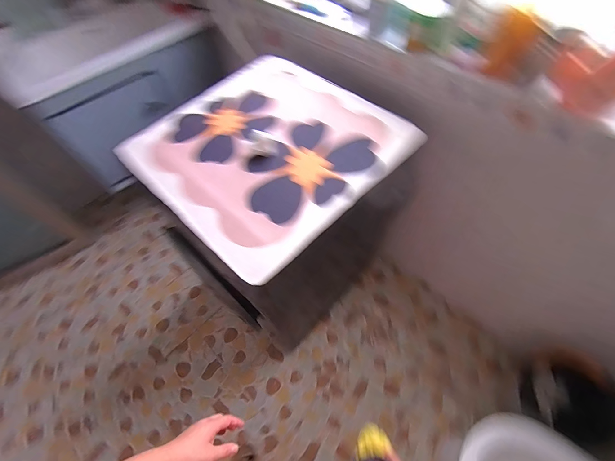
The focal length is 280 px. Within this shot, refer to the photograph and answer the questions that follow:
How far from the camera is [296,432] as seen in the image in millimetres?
1137

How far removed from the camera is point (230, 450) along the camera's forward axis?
19.32 inches

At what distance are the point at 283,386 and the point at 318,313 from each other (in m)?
0.341

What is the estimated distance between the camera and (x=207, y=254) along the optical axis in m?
0.842

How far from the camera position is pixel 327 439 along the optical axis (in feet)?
3.647

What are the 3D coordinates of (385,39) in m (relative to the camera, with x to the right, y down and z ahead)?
(0.222, -0.546, 0.808)

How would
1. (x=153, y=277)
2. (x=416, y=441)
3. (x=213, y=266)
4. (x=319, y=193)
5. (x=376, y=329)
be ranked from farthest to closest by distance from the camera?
(x=153, y=277)
(x=376, y=329)
(x=416, y=441)
(x=213, y=266)
(x=319, y=193)

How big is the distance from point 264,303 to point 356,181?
0.680m

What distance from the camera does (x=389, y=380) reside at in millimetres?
1208

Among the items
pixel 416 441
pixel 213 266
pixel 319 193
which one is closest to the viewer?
pixel 319 193

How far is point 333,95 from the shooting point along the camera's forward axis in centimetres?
90.8

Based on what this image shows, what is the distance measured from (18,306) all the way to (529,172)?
244.3 centimetres

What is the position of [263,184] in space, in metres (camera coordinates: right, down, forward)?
(-0.107, -0.113, 0.692)

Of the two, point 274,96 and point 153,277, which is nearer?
point 274,96

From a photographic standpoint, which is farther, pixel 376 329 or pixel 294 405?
pixel 376 329

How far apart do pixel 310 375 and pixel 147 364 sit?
0.757 m

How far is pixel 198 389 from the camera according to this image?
123.6cm

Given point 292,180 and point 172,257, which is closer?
point 292,180

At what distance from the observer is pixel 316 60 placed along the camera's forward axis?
1026 mm

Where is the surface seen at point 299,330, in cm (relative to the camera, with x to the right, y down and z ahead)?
(-3.5, 44.3, 125.2)

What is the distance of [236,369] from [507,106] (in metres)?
1.369

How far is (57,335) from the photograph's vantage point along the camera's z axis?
55.26 inches

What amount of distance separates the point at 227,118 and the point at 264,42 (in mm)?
502
